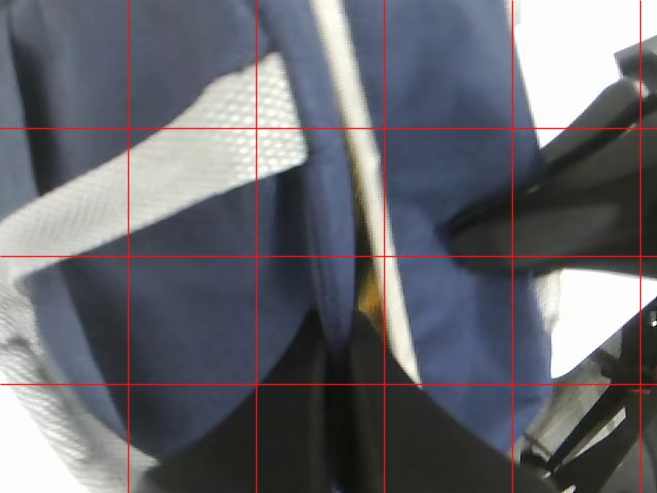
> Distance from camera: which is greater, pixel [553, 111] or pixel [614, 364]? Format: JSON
{"value": "pixel [614, 364]"}
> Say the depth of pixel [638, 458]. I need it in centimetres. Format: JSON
{"value_cm": 46.0}
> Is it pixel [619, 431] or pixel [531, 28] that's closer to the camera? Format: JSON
{"value": "pixel [531, 28]"}
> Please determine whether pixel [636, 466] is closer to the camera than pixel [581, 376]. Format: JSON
{"value": true}
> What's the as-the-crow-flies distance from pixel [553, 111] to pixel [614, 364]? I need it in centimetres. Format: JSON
{"value_cm": 124.1}
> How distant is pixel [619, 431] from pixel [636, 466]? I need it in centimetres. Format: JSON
{"value_cm": 3.4}
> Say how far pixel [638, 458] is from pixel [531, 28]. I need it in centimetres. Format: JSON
{"value_cm": 38.9}
